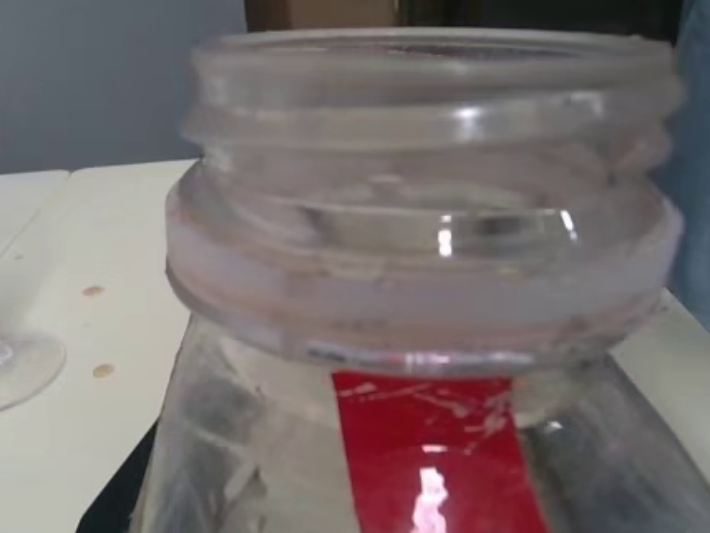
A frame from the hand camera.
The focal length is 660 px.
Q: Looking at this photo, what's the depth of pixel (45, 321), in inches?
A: I'd say 14.7 inches.
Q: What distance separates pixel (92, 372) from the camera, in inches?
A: Around 12.9 inches.
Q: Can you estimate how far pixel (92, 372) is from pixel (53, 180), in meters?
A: The distance is about 0.317 meters.
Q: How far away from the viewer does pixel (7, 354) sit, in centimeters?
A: About 33.2 centimeters from the camera.
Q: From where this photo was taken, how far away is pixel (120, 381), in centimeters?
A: 32.1 centimeters or so.
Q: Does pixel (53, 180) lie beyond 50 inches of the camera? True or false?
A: false
